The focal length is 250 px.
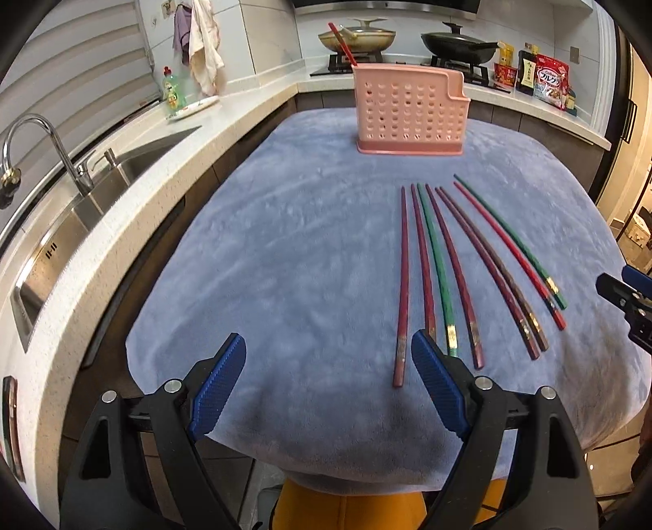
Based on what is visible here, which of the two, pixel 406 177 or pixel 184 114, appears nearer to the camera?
pixel 406 177

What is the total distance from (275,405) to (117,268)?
0.803ft

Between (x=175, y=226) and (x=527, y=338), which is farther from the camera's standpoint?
(x=175, y=226)

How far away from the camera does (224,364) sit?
0.293 feet

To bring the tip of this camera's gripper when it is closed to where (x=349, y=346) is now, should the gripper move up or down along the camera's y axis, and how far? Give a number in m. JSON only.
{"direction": "down", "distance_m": 0.028}

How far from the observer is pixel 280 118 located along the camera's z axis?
0.611m

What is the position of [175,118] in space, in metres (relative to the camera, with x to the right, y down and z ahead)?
(-0.482, -0.464, 0.588)

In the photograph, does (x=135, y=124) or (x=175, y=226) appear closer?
(x=175, y=226)

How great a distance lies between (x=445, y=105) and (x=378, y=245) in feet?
0.844

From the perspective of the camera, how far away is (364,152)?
37.0 centimetres

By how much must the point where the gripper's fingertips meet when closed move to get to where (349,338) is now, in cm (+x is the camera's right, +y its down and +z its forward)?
(1.8, 2.3, 5.8)

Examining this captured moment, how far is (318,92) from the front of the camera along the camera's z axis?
0.690 metres

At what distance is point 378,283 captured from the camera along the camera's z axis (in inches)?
8.58

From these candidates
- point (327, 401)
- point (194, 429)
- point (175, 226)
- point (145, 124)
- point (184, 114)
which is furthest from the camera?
point (145, 124)

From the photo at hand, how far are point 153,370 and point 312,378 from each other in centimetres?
15.5

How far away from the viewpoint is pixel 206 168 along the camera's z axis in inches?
14.58

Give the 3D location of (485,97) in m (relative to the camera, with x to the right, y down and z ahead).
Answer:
(0.512, -0.537, 0.549)

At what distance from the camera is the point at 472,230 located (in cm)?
24.6

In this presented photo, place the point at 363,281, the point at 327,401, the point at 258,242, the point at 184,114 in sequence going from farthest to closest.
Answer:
the point at 184,114, the point at 258,242, the point at 363,281, the point at 327,401

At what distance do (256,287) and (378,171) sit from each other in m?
0.233

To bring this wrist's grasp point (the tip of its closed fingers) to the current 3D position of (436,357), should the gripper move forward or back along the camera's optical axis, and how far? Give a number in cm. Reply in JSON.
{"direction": "back", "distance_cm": 4.1}

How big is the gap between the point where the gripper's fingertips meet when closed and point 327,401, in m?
0.069

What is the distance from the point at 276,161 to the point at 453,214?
11.07 inches

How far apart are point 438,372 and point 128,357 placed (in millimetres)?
277

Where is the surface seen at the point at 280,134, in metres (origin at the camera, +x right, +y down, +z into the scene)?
(-0.097, -0.272, 0.468)

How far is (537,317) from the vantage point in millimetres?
172

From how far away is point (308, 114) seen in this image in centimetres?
54.5
